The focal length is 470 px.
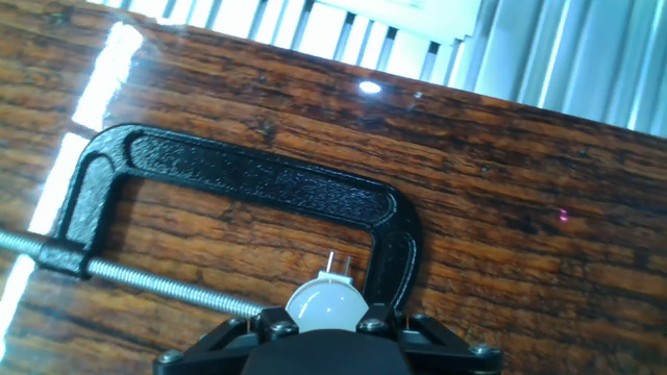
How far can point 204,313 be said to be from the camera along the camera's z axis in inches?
15.43

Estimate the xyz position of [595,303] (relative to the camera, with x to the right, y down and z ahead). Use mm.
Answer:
(213, 99, 390)

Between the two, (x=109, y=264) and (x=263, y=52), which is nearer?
(x=109, y=264)

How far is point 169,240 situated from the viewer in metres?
0.399

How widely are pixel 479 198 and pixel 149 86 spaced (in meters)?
0.303

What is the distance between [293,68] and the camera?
0.417 meters

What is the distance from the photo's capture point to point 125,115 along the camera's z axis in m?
0.413

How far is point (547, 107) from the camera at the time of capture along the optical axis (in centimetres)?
41.2

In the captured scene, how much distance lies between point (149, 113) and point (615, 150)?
1.322 feet

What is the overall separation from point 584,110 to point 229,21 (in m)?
0.321

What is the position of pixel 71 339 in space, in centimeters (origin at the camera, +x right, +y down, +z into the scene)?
(-21.9, 12.9, 39.0)

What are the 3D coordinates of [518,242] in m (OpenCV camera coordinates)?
(0.152, 0.050, 0.397)

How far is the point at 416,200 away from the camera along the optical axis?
0.402m

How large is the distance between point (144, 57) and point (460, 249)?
1.056ft

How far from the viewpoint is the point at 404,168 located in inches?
15.96

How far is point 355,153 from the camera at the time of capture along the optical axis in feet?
1.335

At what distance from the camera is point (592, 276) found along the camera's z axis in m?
0.393

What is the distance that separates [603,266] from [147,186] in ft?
1.278

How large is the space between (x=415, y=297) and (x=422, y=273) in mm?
21

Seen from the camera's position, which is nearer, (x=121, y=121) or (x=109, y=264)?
(x=109, y=264)
